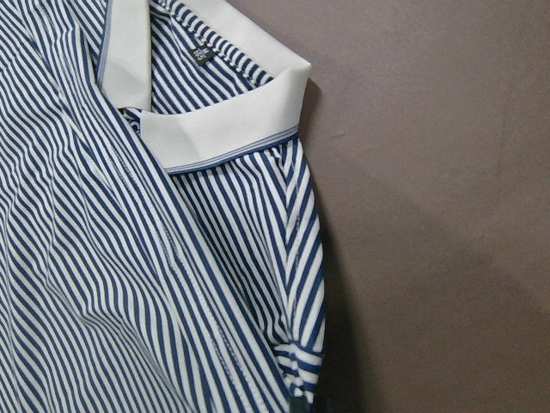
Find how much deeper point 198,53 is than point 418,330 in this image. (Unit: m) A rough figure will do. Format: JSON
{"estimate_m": 0.07}

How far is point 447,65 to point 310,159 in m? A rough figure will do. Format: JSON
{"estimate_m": 0.09}

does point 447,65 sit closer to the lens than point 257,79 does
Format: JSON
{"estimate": true}

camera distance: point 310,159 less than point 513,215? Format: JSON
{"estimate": false}

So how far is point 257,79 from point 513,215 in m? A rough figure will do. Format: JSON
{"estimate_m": 0.16}

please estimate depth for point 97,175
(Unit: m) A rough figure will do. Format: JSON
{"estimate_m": 0.26}

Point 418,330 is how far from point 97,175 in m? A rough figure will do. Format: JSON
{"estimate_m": 0.22}

